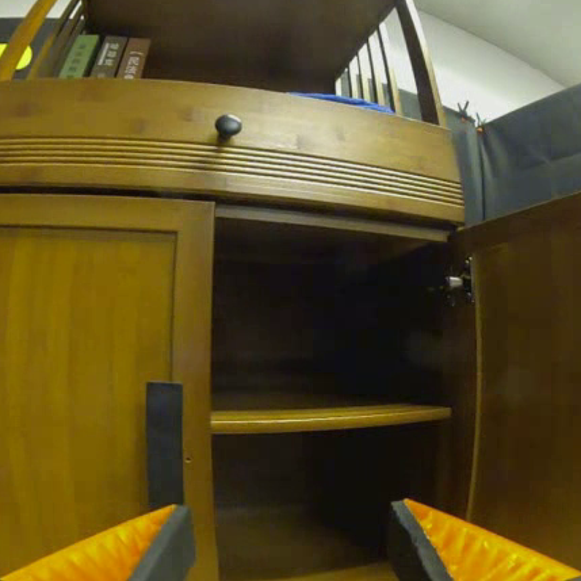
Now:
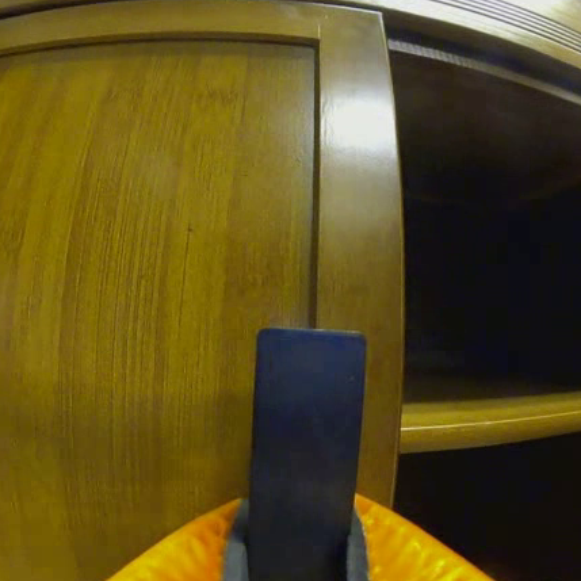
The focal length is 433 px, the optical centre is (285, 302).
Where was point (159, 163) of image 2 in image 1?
[103, 298]
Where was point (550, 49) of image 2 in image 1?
[337, 195]
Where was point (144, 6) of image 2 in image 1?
[88, 200]
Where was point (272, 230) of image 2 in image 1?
[153, 330]
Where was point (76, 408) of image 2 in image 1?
[73, 406]
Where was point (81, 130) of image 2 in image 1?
[66, 279]
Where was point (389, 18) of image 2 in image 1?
[219, 198]
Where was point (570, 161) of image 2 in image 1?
[375, 248]
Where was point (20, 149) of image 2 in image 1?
[37, 286]
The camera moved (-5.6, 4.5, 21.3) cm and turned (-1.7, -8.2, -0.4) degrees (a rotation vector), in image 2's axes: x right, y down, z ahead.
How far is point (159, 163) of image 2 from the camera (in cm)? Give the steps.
In image 1: (103, 298)
Lens distortion: too large to triangulate
Depth ≈ 15.2 cm
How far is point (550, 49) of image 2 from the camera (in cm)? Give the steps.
In image 1: (337, 195)
Lens distortion: too large to triangulate
Depth ≈ 18.6 cm
